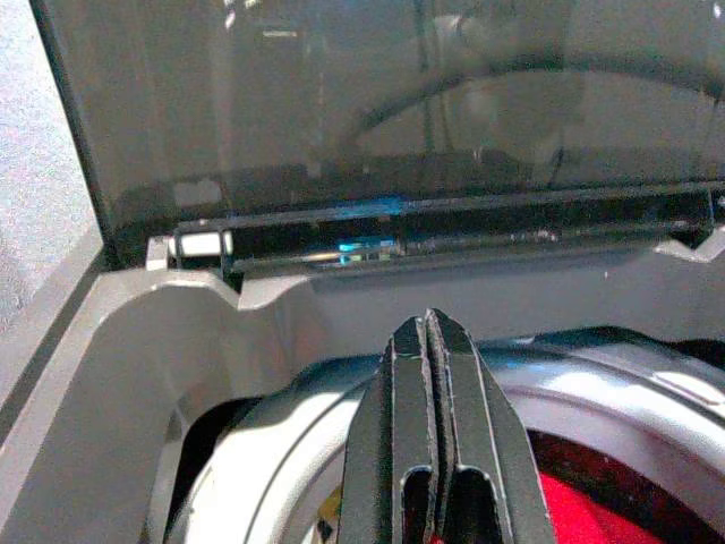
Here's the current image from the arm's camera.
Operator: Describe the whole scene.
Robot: A dark gripper points into what looks like an open top-loading washing machine with a grey body and a shiny silver ring around its opening. Red fabric can be seen inside, and a dark, glossy lid stands raised behind it, showing reflections. A pale wall is visible at the left.
Operator: Find the distance between the red garment at x=578, y=511 and the camera. Report lengths in inches. Format: JSON
Robot: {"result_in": 14.7}
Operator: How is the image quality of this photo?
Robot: Grainy and slightly soft
Operator: How much farther than the surface at x=54, y=389 is the surface at x=645, y=144 from the camera (inches)? Format: JSON
Robot: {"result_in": 4.5}
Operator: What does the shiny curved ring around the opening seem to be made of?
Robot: Metal or shiny silver plastic
